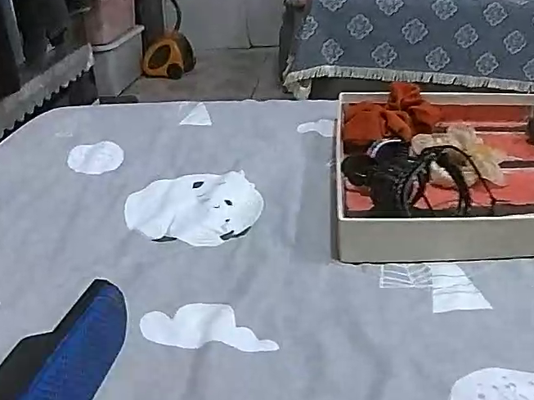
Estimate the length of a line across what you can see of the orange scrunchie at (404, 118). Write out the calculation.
True size ≈ 9.1 cm
Opposite edges: (344, 117), (437, 109)
Size in the image = √((437 − 344)² + (117 − 109)²) = 93 px
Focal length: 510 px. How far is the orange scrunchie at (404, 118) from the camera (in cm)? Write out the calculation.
Depth = focal length × true size / size in the image = 510 × 9.1 / 93 = 49.9 cm
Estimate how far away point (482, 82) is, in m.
1.683
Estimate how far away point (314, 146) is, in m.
0.479
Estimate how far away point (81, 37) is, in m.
2.516
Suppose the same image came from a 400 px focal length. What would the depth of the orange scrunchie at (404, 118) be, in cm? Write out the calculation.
Depth = focal length × true size / size in the image = 400 × 9.1 / 93 = 39.1 cm
